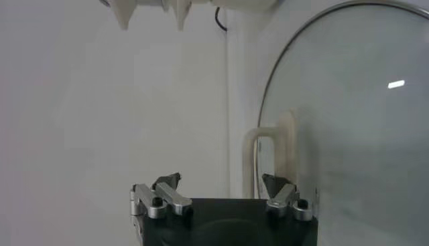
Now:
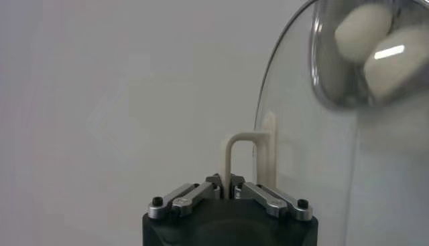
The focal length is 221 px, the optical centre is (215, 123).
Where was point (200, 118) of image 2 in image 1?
[61, 81]
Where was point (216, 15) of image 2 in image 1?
out of view
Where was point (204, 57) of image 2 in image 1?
[57, 16]
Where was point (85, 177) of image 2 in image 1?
out of view
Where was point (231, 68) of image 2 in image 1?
[90, 26]
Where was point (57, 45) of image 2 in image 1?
out of view
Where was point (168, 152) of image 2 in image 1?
[27, 123]
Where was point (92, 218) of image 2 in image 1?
out of view
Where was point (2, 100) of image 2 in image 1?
out of view
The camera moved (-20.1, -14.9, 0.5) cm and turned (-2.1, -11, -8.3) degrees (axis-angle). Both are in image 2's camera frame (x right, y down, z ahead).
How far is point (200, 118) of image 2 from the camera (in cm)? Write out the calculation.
Match in image 1: (61, 81)
Lens distortion: small
Without the rotation = (61, 81) rotated by (2.1, 11, 8.3) degrees = (123, 60)
Disparity in x = 123 - 200 = -77 px
Pixels from centre = 123 - 215 = -92 px
Depth = (focal length * move right - pixels from centre * move ahead) / disparity = (221 * (-20.1) - (-92) * 0.5) / (-77) = (-4442.1 - (-46)) / (-77) = -4396.1 / (-77) = 57.1 cm
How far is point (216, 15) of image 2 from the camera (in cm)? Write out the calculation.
Match in image 1: out of view, so can't triangulate
Depth by eye ~ 56.0 cm
